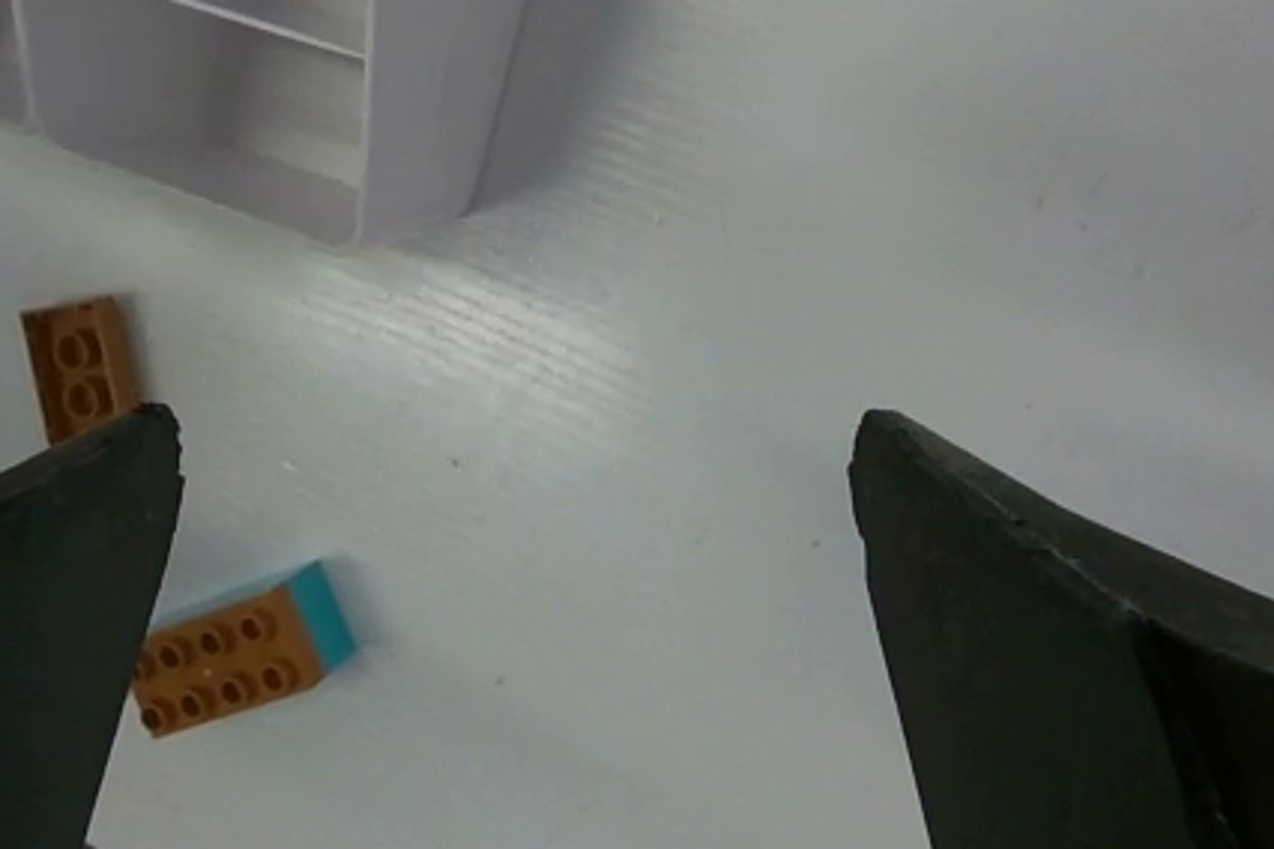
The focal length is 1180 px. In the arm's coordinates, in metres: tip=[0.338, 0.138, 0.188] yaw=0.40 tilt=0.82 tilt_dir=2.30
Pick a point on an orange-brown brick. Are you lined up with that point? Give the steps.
Orange-brown brick: at (82, 339)
Where the gripper would land if lowered vertically: (757, 286)
Gap right in the image ≈ -0.214 m
Gap up in the image ≈ -0.023 m
Image right, in the arm's axes = (cos(yaw), sin(yaw)) = (cos(0.40), sin(0.40)) = (0.921, 0.389)
Image up, in the arm's axes = (-sin(yaw), cos(yaw)) = (-0.389, 0.921)
Move = gap right × image right + gap up × image up = -0.214 × (0.921, 0.389) + (-0.023) × (-0.389, 0.921) = (-0.188, -0.104) m
Target = tip + move = (0.338, 0.138) + (-0.188, -0.104) = (0.150, 0.034) m
Distance to move = √((-0.188)² + (-0.104)²) = 0.215 m
Lined up (within 0.02 m)? 0.215 ≥ 0.02, so no
